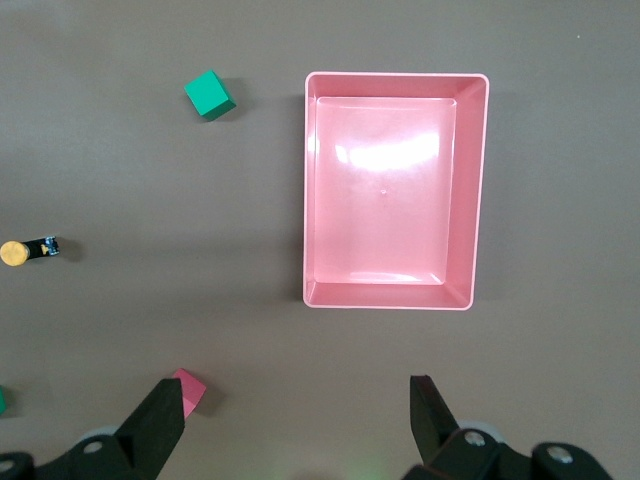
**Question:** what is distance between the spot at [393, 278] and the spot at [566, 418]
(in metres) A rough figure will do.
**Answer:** About 0.40 meters.

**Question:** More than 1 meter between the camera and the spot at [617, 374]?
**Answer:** No

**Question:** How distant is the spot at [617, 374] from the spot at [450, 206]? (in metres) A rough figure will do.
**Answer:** Around 0.42 meters, point to point.

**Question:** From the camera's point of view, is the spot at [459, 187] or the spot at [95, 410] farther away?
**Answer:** The spot at [95, 410] is more distant.

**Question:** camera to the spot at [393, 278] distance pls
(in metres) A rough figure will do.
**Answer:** Close to 0.64 meters.

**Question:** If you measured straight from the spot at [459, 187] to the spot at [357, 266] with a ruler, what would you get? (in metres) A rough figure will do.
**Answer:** Straight line: 0.20 meters.

